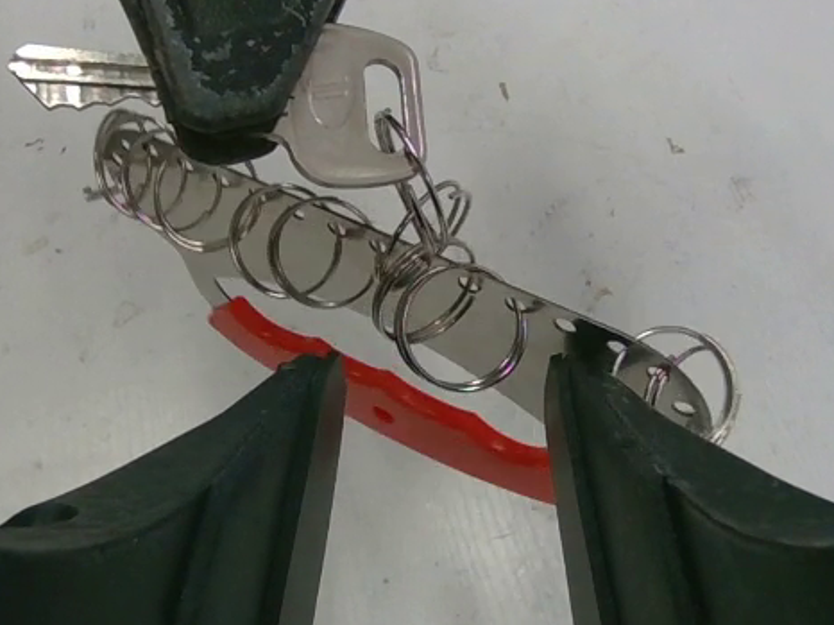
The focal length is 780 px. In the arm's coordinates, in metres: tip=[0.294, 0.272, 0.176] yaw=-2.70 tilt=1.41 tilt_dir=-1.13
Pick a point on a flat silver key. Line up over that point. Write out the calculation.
Flat silver key: at (342, 120)
Where the gripper would land: (437, 555)
Offset right in the image ≈ -0.015 m
Offset up in the image ≈ 0.011 m
Image right, in the arm's axes = (cos(yaw), sin(yaw)) = (cos(-2.70), sin(-2.70)) = (-0.904, -0.427)
Image up, in the arm's axes = (-sin(yaw), cos(yaw)) = (0.427, -0.904)
Move = offset right × image right + offset up × image up = -0.015 × (-0.904, -0.427) + 0.011 × (0.427, -0.904) = (0.018, -0.004) m
Goal = tip + move = (0.294, 0.272) + (0.018, -0.004) = (0.312, 0.268) m
Distance to move = √(0.018² + (-0.004)²) = 0.018 m
Lined up before the move (within 0.02 m)? 0.018 < 0.02, so yes
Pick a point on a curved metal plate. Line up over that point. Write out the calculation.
Curved metal plate: at (494, 332)
Where the gripper would land: (437, 555)
Offset right in the image ≈ 0.010 m
Offset up in the image ≈ 0.004 m
Image right, in the arm's axes = (cos(yaw), sin(yaw)) = (cos(-2.70), sin(-2.70)) = (-0.904, -0.427)
Image up, in the arm's axes = (-sin(yaw), cos(yaw)) = (0.427, -0.904)
Move = offset right × image right + offset up × image up = 0.010 × (-0.904, -0.427) + 0.004 × (0.427, -0.904) = (-0.007, -0.008) m
Goal = tip + move = (0.294, 0.272) + (-0.007, -0.008) = (0.287, 0.264) m
Distance to move = √((-0.007)² + (-0.008)²) = 0.011 m
Lined up before the move (within 0.02 m)? 0.011 < 0.02, so yes
